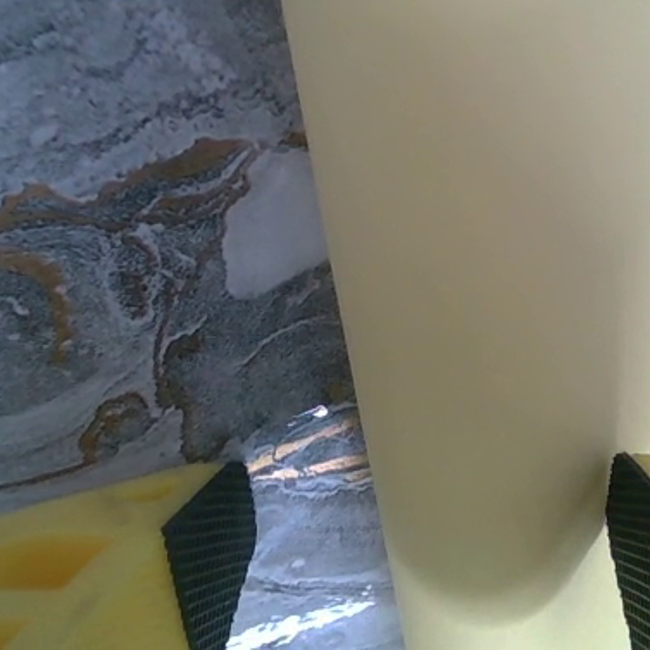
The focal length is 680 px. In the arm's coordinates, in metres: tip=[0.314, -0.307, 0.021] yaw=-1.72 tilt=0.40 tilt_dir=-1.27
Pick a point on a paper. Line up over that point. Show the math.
Paper: at (564, 133)
Where the gripper would land: (409, 464)
Offset right in the image ≈ 0.021 m
Offset up in the image ≈ 0.048 m
Image right, in the arm's axes = (cos(yaw), sin(yaw)) = (cos(-1.72), sin(-1.72)) = (-0.149, -0.989)
Image up, in the arm's axes = (-sin(yaw), cos(yaw)) = (0.989, -0.149)
Move = offset right * image right + offset up * image up = 0.021 * (-0.149, -0.989) + 0.048 * (0.989, -0.149) = (0.044, -0.028) m
Goal = tip + move = (0.314, -0.307) + (0.044, -0.028) = (0.358, -0.335) m
Distance to move = sqrt(0.044^2 + (-0.028)^2) = 0.052 m
Already lined up (within 0.02 m)? 0.052 >= 0.02, so no
